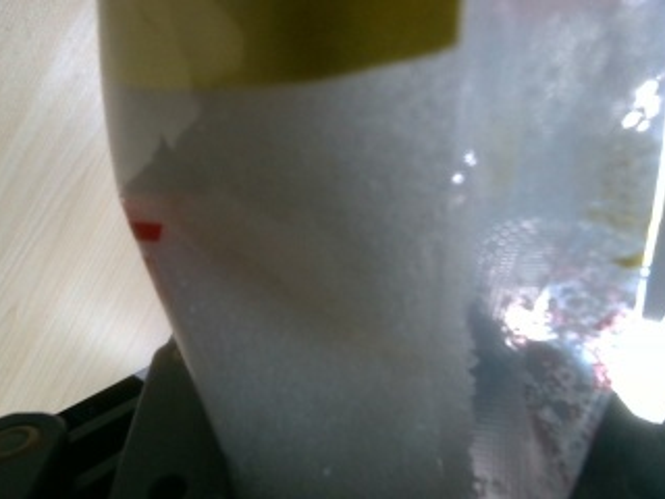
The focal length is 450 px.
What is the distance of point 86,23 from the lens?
21.3 centimetres

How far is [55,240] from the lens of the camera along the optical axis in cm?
28.1

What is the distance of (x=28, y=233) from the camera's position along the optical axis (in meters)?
0.251

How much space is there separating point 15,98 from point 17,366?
21.1cm

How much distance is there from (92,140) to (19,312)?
126mm

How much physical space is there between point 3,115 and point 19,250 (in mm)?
91

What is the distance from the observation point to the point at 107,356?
0.410 m

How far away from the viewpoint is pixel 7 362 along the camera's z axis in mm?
300

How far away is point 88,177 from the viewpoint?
0.279 m

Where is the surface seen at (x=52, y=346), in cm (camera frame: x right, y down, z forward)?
(-22.3, 7.7, 34.3)

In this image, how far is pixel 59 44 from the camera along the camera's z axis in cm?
20.4

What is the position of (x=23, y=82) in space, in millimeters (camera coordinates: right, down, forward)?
(-141, -77, 196)

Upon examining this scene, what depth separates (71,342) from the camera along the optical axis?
36.8 centimetres
